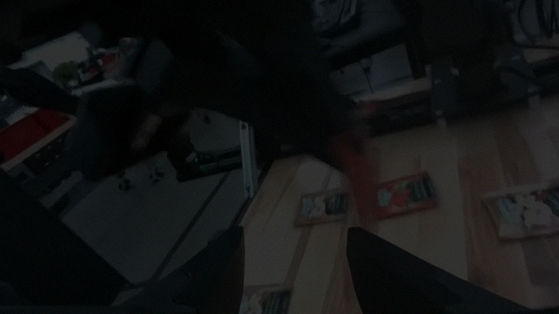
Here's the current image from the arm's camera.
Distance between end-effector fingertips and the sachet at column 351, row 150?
~3.7 centimetres
